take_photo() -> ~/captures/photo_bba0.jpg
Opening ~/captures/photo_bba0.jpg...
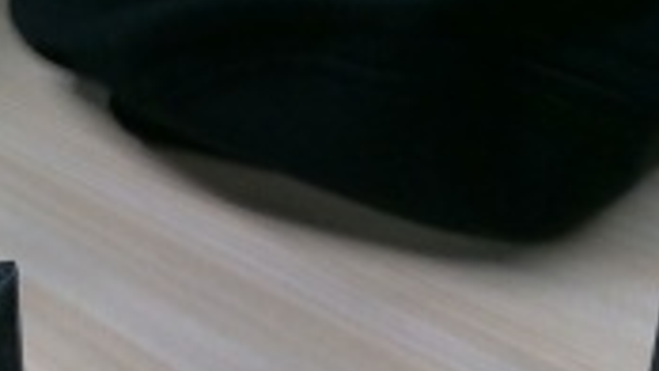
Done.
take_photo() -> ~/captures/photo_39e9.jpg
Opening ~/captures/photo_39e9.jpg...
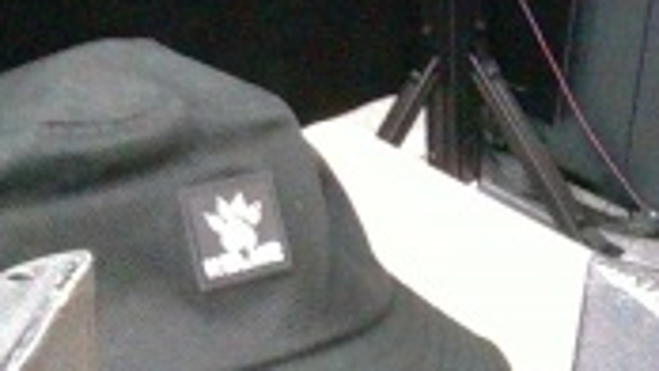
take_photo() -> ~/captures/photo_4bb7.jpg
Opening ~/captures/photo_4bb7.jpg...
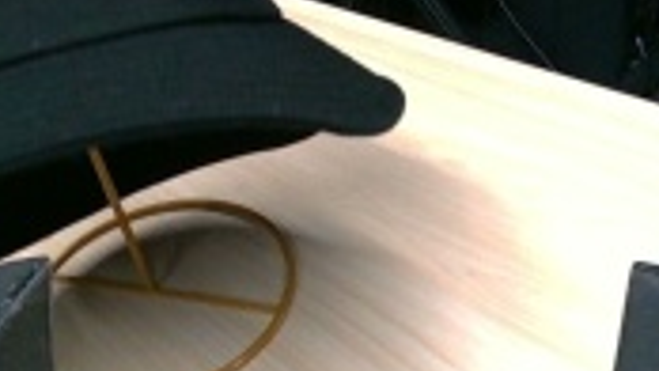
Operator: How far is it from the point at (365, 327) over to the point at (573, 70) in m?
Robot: 1.271
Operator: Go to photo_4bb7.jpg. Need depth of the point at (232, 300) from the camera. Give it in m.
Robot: 0.437
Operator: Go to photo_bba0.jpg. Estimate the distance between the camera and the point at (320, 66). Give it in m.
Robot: 0.173
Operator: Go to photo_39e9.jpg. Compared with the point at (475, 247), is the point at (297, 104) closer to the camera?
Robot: No.
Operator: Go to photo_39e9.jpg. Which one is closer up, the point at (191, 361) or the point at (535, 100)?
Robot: point at (191, 361)
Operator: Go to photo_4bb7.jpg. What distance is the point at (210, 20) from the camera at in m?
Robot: 0.302
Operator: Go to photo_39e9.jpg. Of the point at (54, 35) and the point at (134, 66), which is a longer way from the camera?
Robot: point at (54, 35)
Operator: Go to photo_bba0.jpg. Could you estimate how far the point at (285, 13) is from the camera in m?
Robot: 0.170
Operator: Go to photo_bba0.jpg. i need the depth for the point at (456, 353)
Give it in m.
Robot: 0.163
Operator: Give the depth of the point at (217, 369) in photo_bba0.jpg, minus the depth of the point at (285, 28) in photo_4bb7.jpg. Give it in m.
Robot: -0.181
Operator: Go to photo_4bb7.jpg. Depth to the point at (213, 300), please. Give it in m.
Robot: 0.440
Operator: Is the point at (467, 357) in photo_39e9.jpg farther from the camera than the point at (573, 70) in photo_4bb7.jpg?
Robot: No.
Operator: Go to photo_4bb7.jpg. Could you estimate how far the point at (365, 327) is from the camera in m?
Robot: 0.410
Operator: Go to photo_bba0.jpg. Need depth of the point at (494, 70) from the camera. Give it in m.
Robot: 0.165
